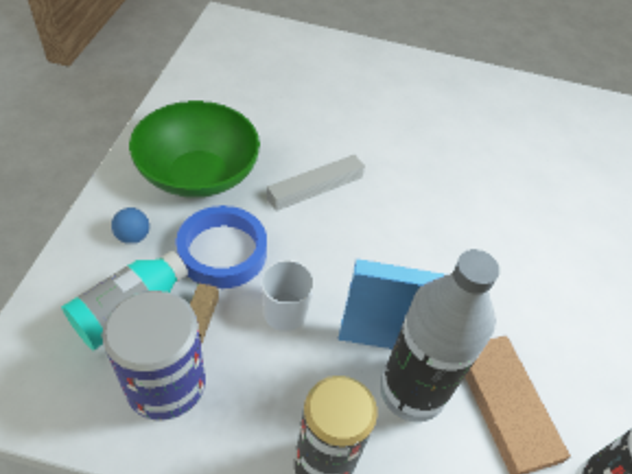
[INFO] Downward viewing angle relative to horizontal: 51 degrees
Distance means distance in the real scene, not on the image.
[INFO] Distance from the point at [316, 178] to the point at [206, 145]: 15 cm
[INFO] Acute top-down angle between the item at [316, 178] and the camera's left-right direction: 31 degrees
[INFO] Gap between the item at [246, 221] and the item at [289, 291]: 3 cm
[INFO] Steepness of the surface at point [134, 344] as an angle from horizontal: 0 degrees
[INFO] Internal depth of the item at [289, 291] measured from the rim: 6 cm
